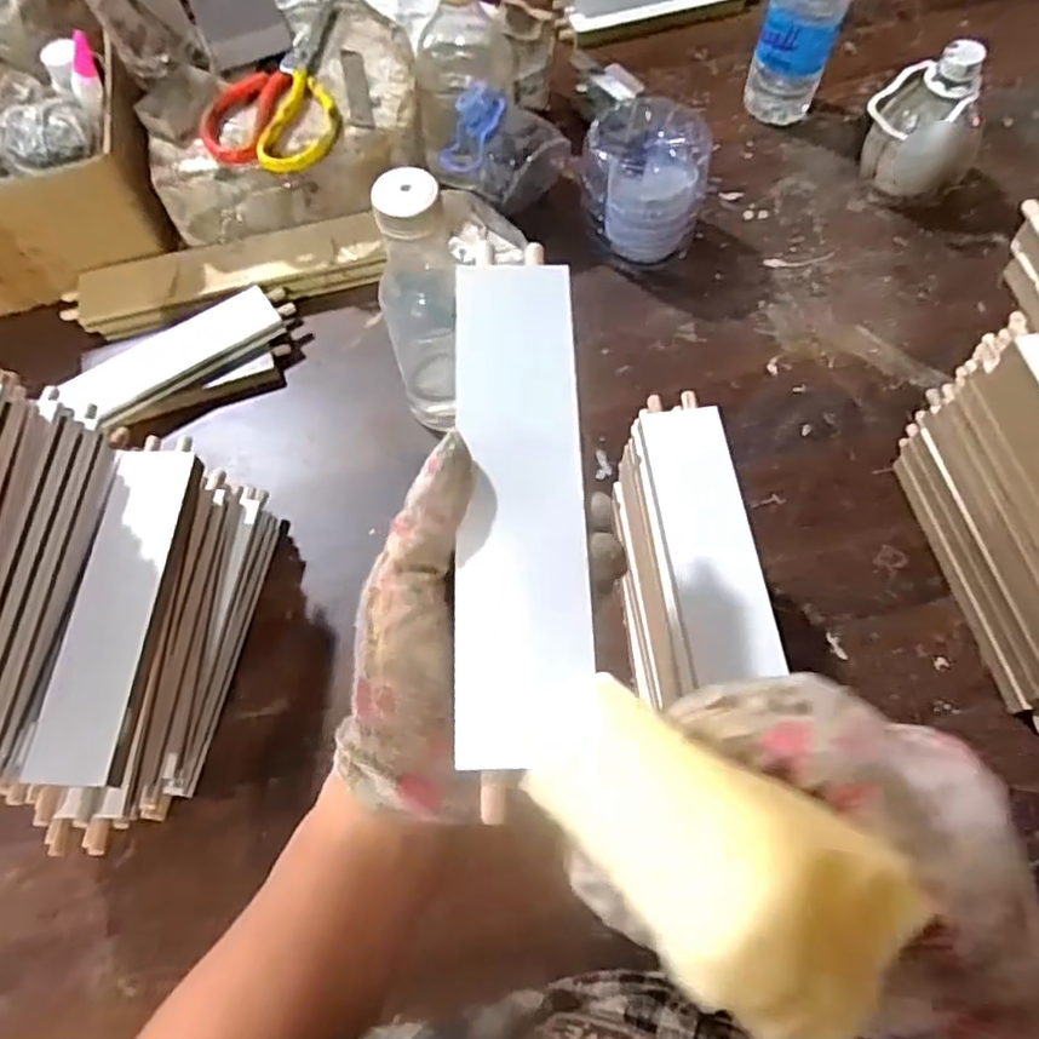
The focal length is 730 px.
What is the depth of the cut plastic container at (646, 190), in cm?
62.5
